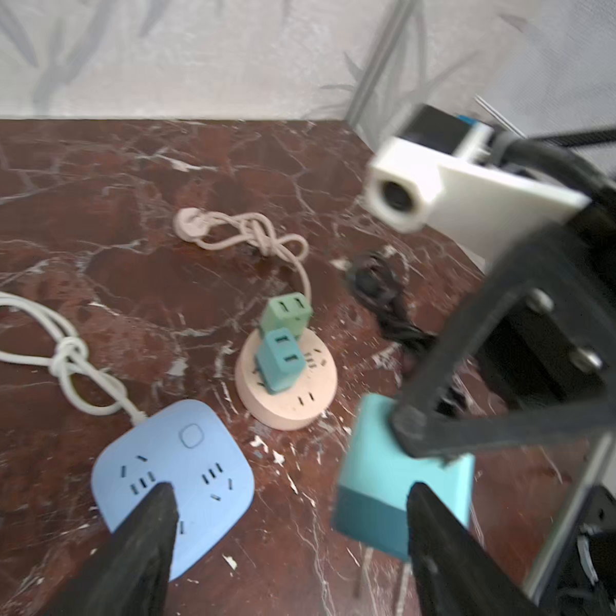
Which way in the image should the teal plug cube seen at [280, 360] be dragged so it ends up nearer the teal adapter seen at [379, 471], left or right?
Right.
If you stuck a marker halfway between the teal adapter and the teal plug cube seen at [280, 360], which side of the marker would the teal plug cube seen at [280, 360] be on, left or right?
Left.
